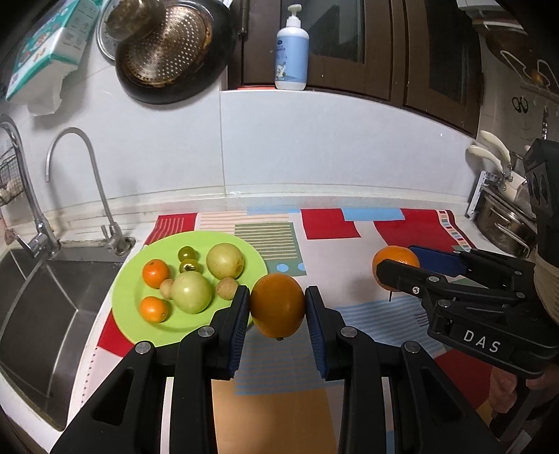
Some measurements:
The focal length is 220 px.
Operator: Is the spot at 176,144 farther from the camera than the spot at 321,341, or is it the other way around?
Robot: The spot at 176,144.
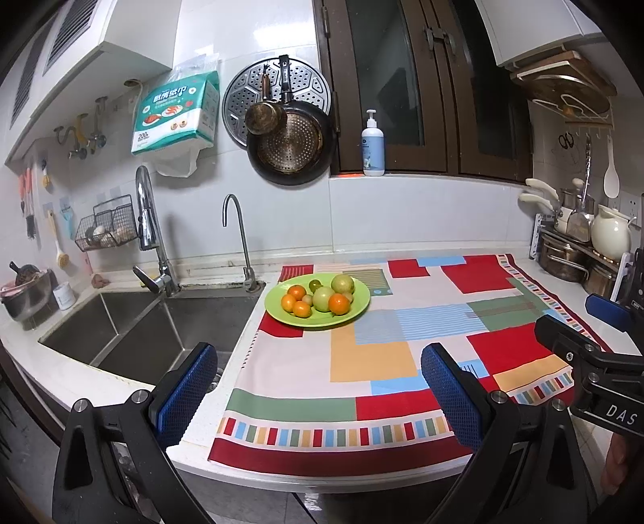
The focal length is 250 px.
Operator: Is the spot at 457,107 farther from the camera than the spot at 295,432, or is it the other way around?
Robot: The spot at 457,107.
